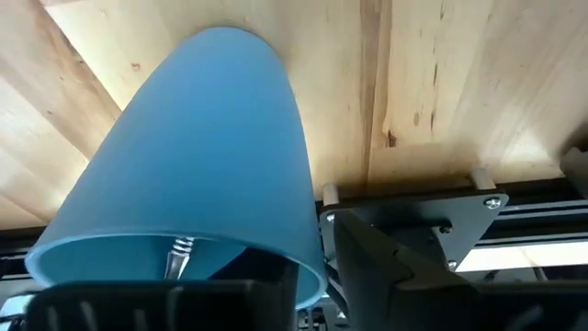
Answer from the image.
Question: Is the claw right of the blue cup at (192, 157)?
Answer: Yes.

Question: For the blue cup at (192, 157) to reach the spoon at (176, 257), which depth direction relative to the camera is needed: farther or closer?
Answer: Farther.

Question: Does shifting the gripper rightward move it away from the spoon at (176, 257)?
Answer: Yes.

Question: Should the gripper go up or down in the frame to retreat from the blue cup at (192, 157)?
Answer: Down.

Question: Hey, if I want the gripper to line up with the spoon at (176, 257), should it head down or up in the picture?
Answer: Down.

